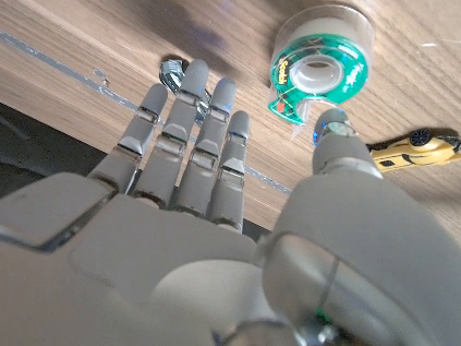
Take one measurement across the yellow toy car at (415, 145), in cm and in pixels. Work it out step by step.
True size ≈ 2.7 cm
Edges: (413, 130), (418, 165)
Size in pixels = sqrt((418 - 413)^2 + (165 - 130)^2) = 35 px
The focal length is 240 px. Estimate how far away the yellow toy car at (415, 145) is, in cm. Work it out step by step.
Depth = focal length * true size / size in pixels = 240 * 2.7 / 35 = 18.5 cm
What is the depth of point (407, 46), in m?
0.139
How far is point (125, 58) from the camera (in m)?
0.231
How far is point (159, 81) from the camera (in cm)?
24.4
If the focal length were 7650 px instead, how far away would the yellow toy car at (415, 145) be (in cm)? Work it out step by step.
Depth = focal length * true size / size in pixels = 7650 * 2.7 / 35 = 590.1 cm
